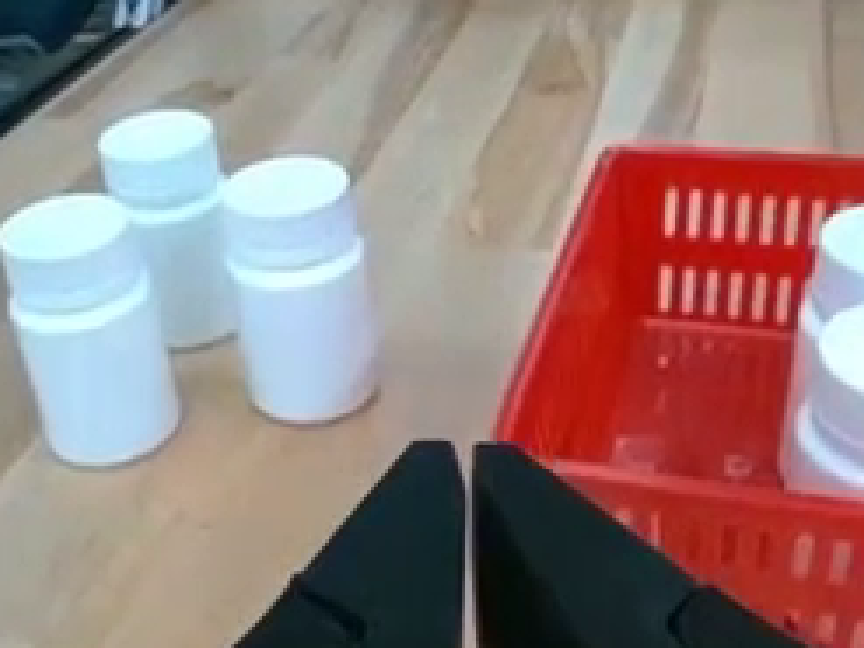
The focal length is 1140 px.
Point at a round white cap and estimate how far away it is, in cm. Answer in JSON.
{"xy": [288, 197], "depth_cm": 31.1}
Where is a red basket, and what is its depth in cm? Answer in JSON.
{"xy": [652, 366], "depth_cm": 34.6}
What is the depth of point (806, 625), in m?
0.240
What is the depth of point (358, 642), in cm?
6.7
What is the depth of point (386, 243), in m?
0.428
